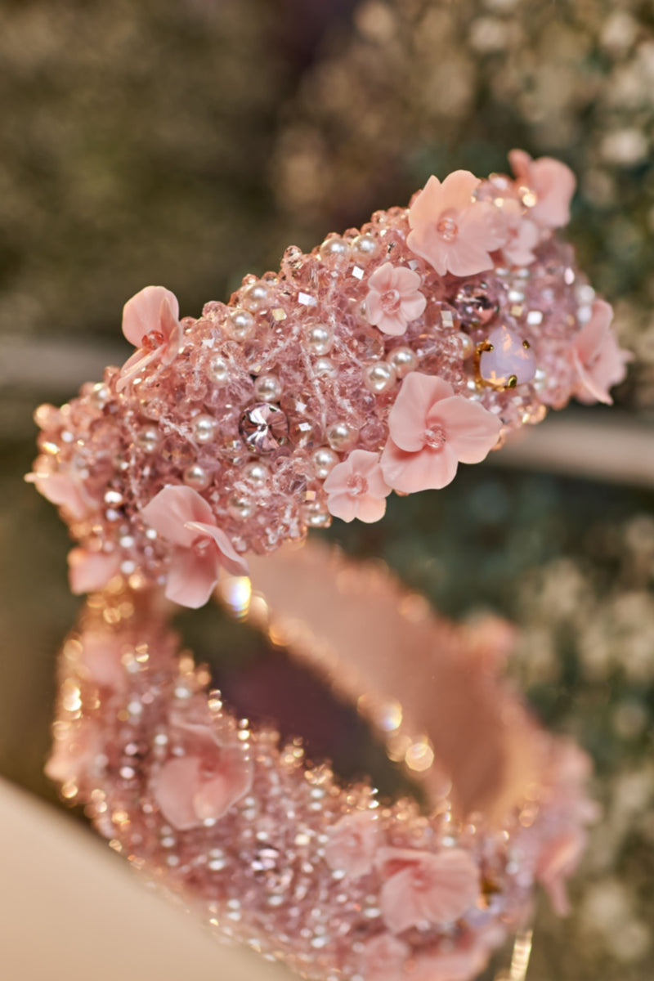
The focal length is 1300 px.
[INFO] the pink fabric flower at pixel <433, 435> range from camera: 23.6 cm.
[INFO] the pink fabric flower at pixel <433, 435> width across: 2.1 cm.
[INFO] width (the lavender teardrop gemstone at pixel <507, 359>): 1.0 cm.
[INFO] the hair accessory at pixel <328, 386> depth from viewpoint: 24.0 cm.
